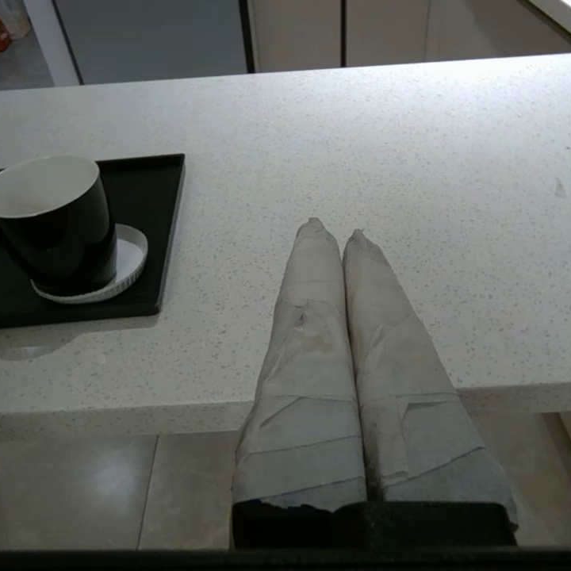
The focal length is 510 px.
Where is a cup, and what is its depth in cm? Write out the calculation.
Location: (42, 201)
Endpoints: (31, 159), (68, 295)
Size in the image = √((68 − 31)² + (295 − 159)²) = 141 px
Actual size ≈ 11.5 cm
Distance = focal length × actual size ÷ size in the image = 510 × 11.5 ÷ 141 = 41.6 cm
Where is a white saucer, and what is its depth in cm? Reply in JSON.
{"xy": [133, 247], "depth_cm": 47.2}
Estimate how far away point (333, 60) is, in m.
1.837
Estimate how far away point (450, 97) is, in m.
0.686
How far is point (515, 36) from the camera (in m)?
1.259
